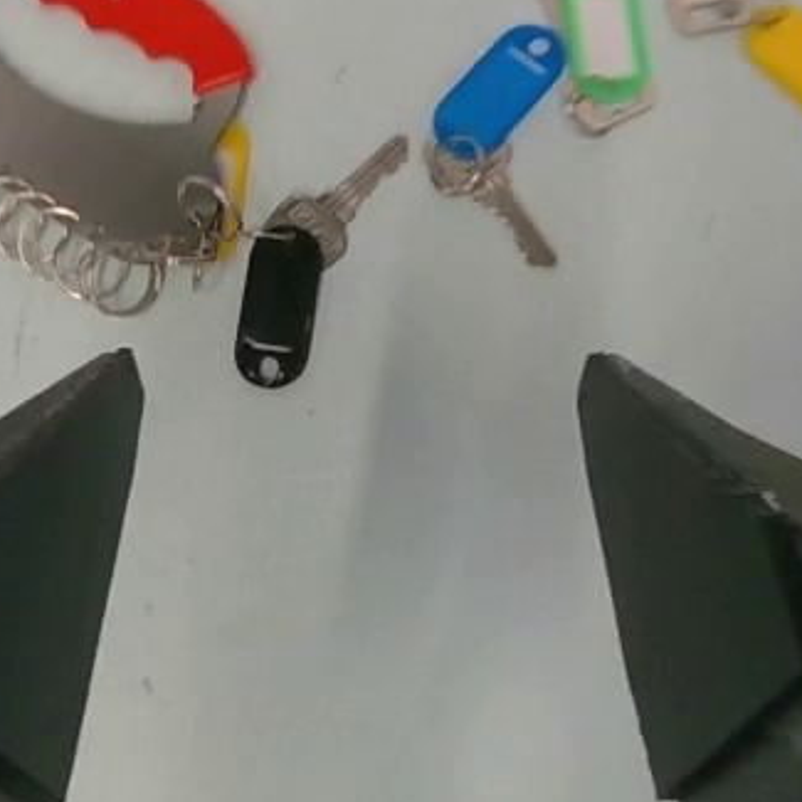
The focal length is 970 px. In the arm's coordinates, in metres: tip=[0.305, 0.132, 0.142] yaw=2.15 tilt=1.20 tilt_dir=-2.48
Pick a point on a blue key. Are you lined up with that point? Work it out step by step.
Blue key: at (512, 77)
Spot straight below the gripper: (455, 463)
Gap right in the image ≈ 0.021 m
Gap up in the image ≈ 0.113 m
Image right, in the arm's axes = (cos(yaw), sin(yaw)) = (cos(2.15), sin(2.15)) = (-0.547, 0.837)
Image up, in the arm's axes = (-sin(yaw), cos(yaw)) = (-0.837, -0.547)
Move = gap right · image right + gap up · image up = 0.021 · (-0.547, 0.837) + 0.113 · (-0.837, -0.547) = (-0.106, -0.044) m
Target = tip + move = (0.305, 0.132) + (-0.106, -0.044) = (0.199, 0.088) m
Distance to move = √((-0.106)² + (-0.044)²) = 0.115 m
Lined up (within 0.02 m)? 0.115 ≥ 0.02, so no
